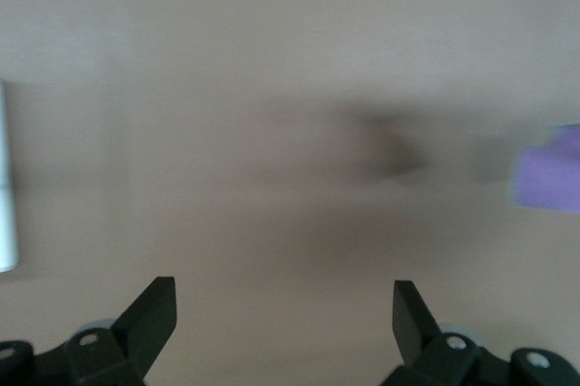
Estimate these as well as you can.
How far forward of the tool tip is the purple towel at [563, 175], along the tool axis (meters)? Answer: 0.178 m.
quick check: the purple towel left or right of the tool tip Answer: Right.
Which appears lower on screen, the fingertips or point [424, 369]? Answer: Point [424, 369].
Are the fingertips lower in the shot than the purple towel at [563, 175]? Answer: Yes.
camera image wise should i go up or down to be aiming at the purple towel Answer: Up.
